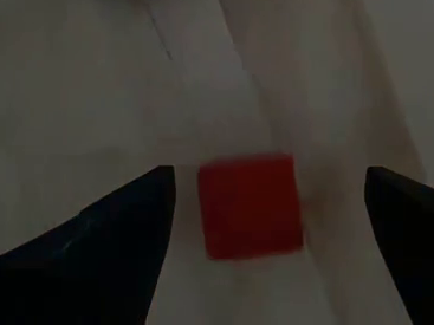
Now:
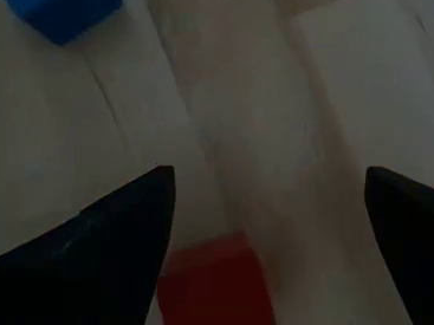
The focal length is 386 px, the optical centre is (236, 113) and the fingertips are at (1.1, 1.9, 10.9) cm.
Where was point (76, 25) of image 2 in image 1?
out of view
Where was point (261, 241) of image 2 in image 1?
[305, 174]
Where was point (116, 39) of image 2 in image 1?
out of view
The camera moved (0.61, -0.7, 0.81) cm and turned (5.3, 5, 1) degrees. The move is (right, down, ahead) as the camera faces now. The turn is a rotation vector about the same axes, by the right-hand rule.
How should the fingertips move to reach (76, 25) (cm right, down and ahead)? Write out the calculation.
Match in image 1: out of view, so can't triangulate
Estimated depth ≈ 13.6 cm
Right of the camera = (x - centre x) * depth / focal length = (76 - 236) * 13.6 / 386 = -5.6 cm
Down from the camera = (y - centre y) * depth / focal length = (25 - 113) * 13.6 / 386 = -3.1 cm
From the fingertips = (right, down, depth) - fingertips = (-5.6, -3.1, 13.6) - (1.1, 1.9, 10.9) = (-6.7, -5.0, 2.7) cm
Is that point where the fingertips would close? no
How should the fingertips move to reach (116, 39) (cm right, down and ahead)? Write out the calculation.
Match in image 1: out of view, so can't triangulate
Estimated depth ≈ 14.5 cm
Right of the camera = (x - centre x) * depth / focal length = (116 - 236) * 14.5 / 386 = -4.5 cm
Down from the camera = (y - centre y) * depth / focal length = (39 - 113) * 14.5 / 386 = -2.8 cm
From the fingertips = (right, down, depth) - fingertips = (-4.5, -2.8, 14.5) - (1.1, 1.9, 10.9) = (-5.6, -4.7, 3.6) cm
Is that point where the fingertips would close? no
